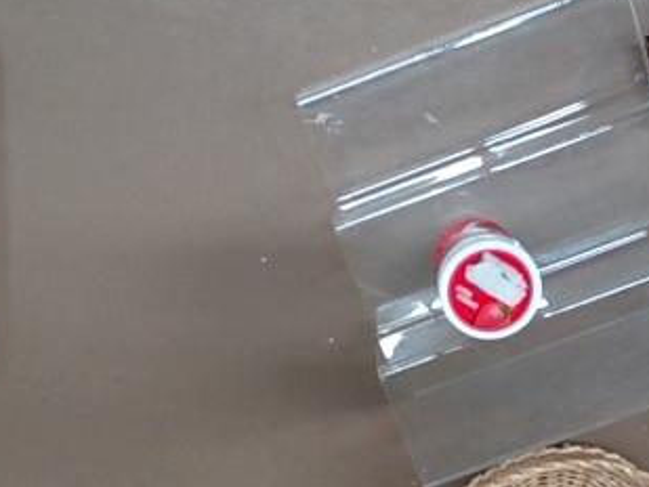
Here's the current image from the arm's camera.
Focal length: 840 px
[INFO] the point at (368,345) depth value: 59.3 centimetres
[INFO] depth of the point at (446,78): 54.5 centimetres
[INFO] viewer distance to the point at (282,129): 56.8 centimetres
[INFO] depth to the point at (381,290): 58.0 centimetres
[INFO] the point at (528,200) z distance from camera: 55.8 centimetres
[INFO] the point at (236,129) range from camera: 57.2 centimetres
[INFO] the point at (103,303) distance to camera: 60.6 centimetres
